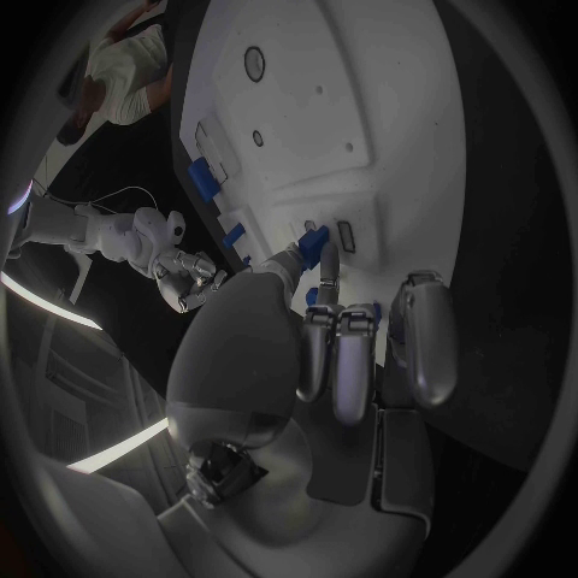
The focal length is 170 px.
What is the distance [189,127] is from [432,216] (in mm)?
329

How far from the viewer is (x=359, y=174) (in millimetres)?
88

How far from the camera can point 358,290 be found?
0.524 feet

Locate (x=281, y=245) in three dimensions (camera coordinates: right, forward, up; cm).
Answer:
(-1.4, 21.5, 4.9)

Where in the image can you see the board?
(361, 107)

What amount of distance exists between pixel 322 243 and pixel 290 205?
0.045 m

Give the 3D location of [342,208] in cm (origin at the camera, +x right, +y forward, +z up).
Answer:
(3.6, 10.6, 4.6)

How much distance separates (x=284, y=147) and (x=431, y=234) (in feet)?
0.362

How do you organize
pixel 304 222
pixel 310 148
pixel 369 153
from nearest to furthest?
1. pixel 369 153
2. pixel 310 148
3. pixel 304 222

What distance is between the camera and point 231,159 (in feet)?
0.529

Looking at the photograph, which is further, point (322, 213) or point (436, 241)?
point (322, 213)

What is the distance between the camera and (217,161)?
16.2 centimetres

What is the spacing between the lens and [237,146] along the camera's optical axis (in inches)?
5.90

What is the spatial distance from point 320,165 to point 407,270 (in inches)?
3.36

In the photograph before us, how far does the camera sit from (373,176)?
0.082m

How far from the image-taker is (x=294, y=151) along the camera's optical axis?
0.332 feet

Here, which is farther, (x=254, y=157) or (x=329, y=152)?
(x=254, y=157)

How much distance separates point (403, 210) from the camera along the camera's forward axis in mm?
80
